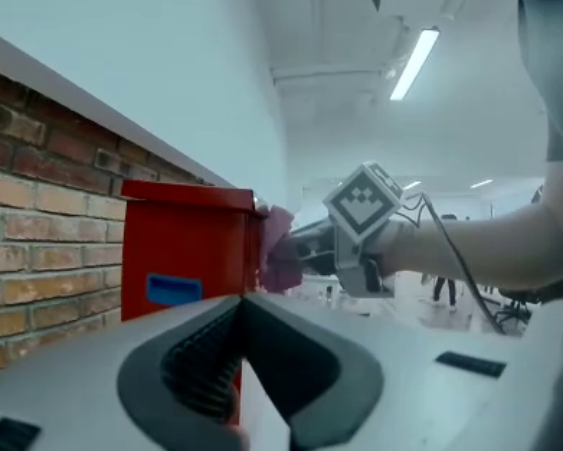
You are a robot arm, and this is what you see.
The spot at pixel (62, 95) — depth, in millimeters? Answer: 203
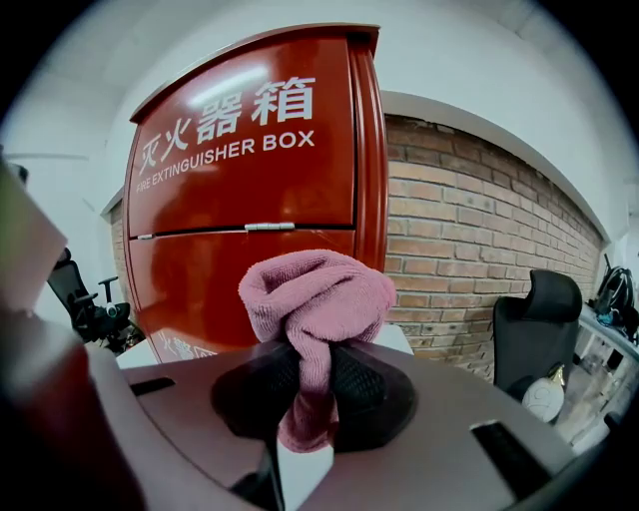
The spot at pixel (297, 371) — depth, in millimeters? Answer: 86
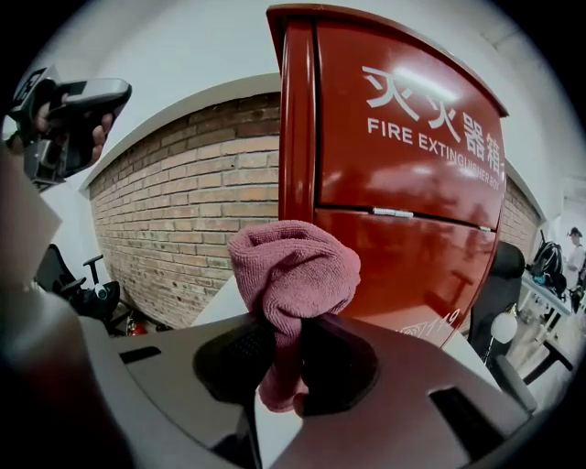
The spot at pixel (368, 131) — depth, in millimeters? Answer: 72
